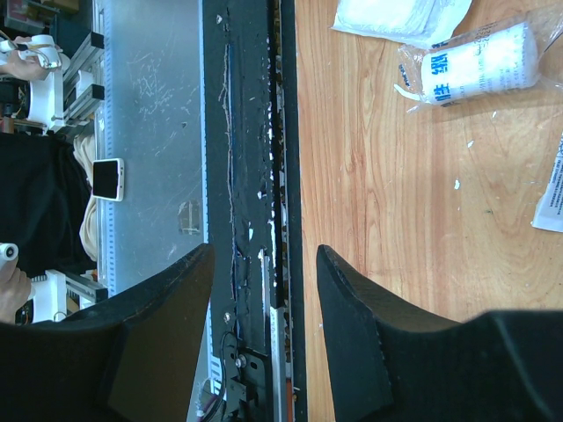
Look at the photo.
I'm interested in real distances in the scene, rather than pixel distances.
How distant is the spot at pixel [251, 260] from the spot at pixel [25, 22]? -> About 203.6 inches
Measure the straight-line distance from the spot at pixel [57, 29] to the spot at pixel [375, 62]. -> About 148.5 inches
Tell me the distance from the camera to the spot at pixel [57, 29]. -> About 119.8 inches
